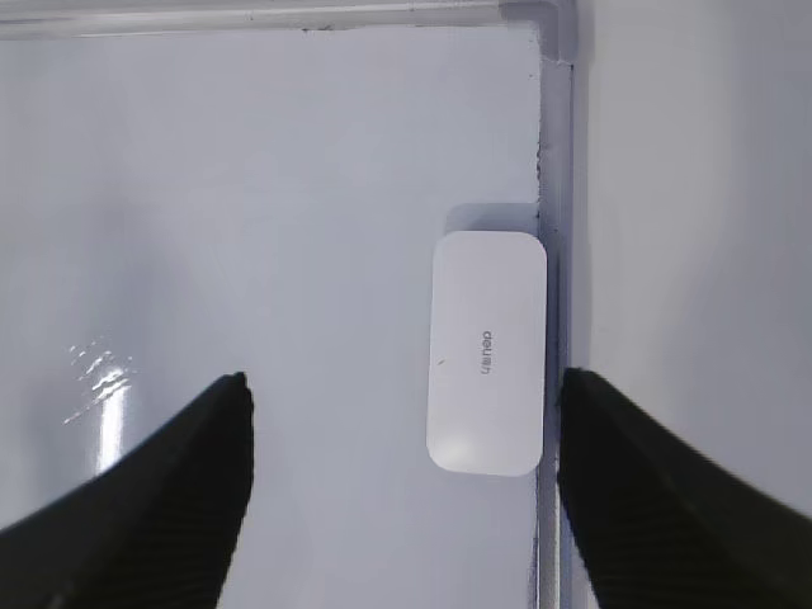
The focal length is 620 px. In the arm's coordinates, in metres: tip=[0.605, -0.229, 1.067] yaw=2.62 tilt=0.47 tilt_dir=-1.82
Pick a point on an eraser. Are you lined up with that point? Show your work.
Eraser: pixel (489, 354)
Going straight down, the gripper lands at: (448, 336)
Offset right in the image ≈ 0.021 m
Offset up in the image ≈ -0.010 m
Image right, in the arm's axes = (cos(yaw), sin(yaw)) = (cos(2.62), sin(2.62)) = (-0.867, 0.498)
Image up, in the arm's axes = (-sin(yaw), cos(yaw)) = (-0.498, -0.867)
Move = offset right · image right + offset up · image up = 0.021 · (-0.867, 0.498) + (-0.010) · (-0.498, -0.867) = (-0.013, 0.019) m
Target = tip + move = (0.605, -0.229) + (-0.013, 0.019) = (0.592, -0.210) m
Distance to move = √((-0.013)² + 0.019²) = 0.023 m
Lined up (within 0.02 m)? 0.023 ≥ 0.02, so no
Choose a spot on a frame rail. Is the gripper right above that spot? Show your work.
Frame rail: pixel (555, 190)
Going straight down, the gripper lands at: (448, 336)
Offset right in the image ≈ 0.060 m
Offset up in the image ≈ 0.082 m
Image right, in the arm's axes = (cos(yaw), sin(yaw)) = (cos(2.62), sin(2.62)) = (-0.867, 0.498)
Image up, in the arm's axes = (-sin(yaw), cos(yaw)) = (-0.498, -0.867)
Move = offset right · image right + offset up · image up = 0.060 · (-0.867, 0.498) + 0.082 · (-0.498, -0.867) = (-0.093, -0.041) m
Target = tip + move = (0.605, -0.229) + (-0.093, -0.041) = (0.512, -0.270) m
Distance to move = √((-0.093)² + (-0.041)²) = 0.102 m
Lined up (within 0.02 m)? 0.102 ≥ 0.02, so no
